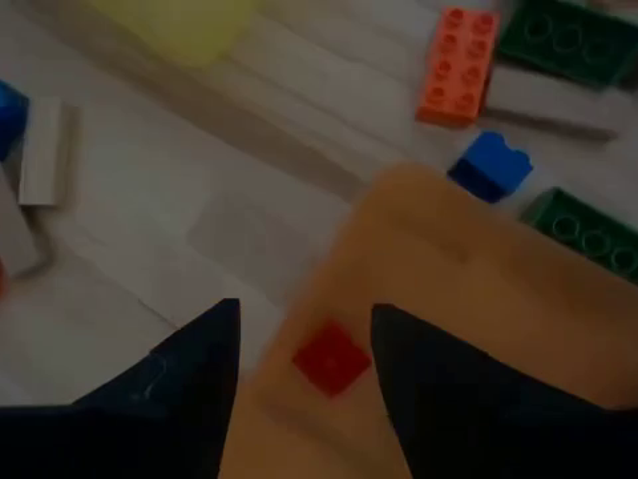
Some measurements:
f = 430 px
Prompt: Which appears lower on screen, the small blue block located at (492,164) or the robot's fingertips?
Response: the robot's fingertips

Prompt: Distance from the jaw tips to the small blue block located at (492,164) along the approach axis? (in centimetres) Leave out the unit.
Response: 13.4

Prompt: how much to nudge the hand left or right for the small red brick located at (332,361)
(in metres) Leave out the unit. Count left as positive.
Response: -0.023

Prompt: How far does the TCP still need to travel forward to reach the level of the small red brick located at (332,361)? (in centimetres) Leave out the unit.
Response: 10.3

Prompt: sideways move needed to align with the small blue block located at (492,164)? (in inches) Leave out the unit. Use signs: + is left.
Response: -4.2

